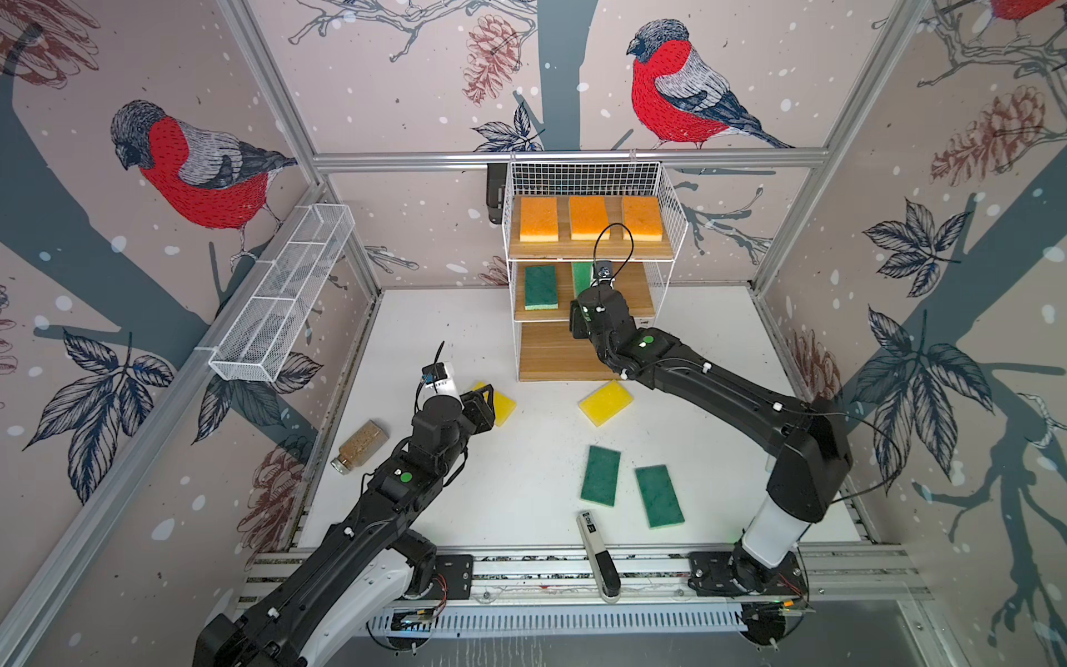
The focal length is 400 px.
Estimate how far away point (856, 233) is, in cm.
86.5
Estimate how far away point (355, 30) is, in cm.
77.7
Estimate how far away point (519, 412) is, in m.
0.963
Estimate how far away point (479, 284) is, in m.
1.280
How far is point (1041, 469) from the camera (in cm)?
54.2
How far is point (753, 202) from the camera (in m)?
1.062
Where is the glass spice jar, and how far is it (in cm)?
(367, 441), 87.8 cm
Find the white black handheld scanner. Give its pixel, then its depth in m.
(608, 581), 0.692 m
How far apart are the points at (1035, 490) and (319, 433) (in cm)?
130.2
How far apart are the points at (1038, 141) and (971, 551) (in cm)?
61.7
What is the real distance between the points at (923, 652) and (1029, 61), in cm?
91.7
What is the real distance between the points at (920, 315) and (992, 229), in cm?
17.0
